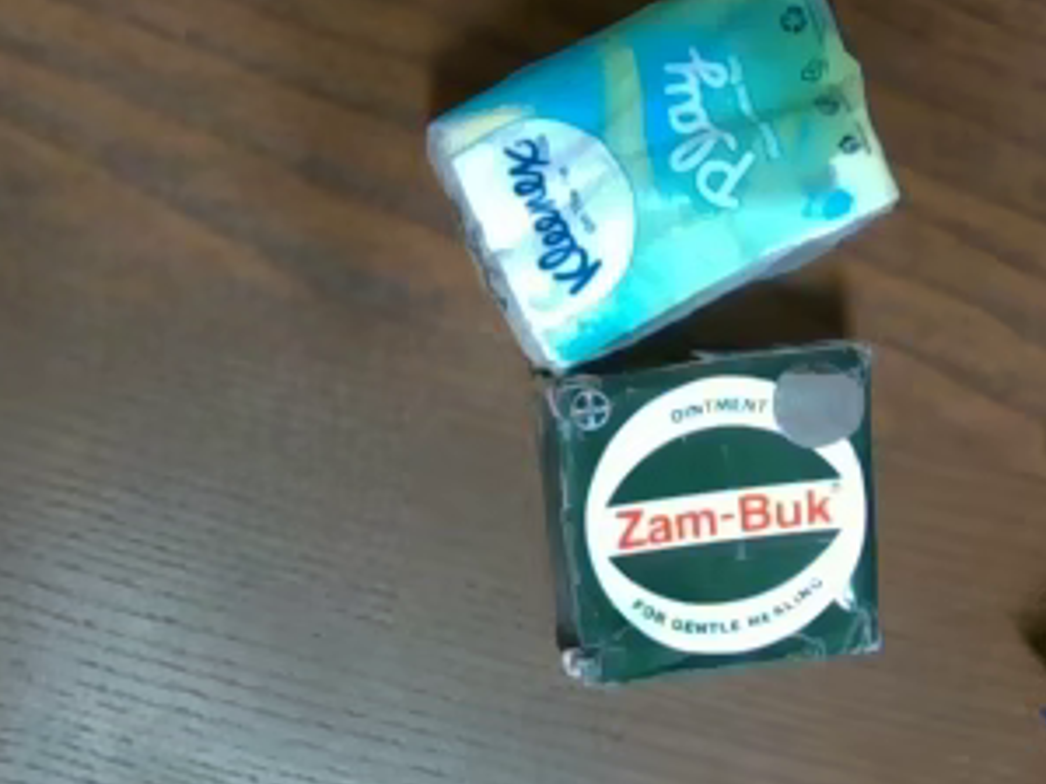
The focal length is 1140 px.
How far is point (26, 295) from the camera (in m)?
0.23
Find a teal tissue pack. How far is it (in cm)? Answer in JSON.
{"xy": [662, 162], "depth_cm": 20.2}
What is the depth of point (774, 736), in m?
0.26
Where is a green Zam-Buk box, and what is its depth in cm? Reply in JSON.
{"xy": [708, 488], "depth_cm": 22.3}
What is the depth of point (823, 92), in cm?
20.3
